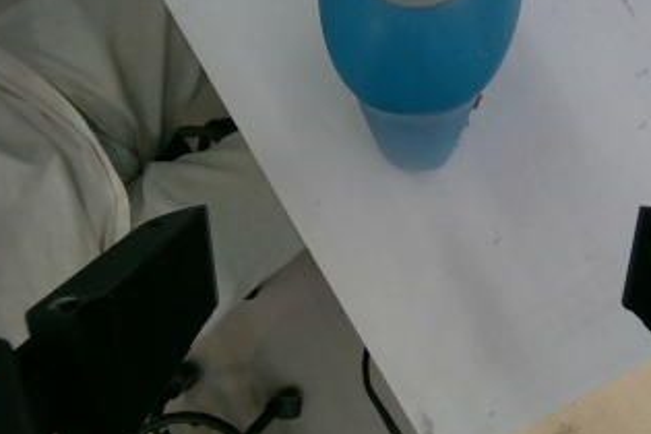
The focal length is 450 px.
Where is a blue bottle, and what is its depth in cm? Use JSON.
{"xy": [418, 7], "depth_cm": 9.9}
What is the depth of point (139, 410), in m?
0.070
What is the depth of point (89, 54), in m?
0.427
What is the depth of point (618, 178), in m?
0.261
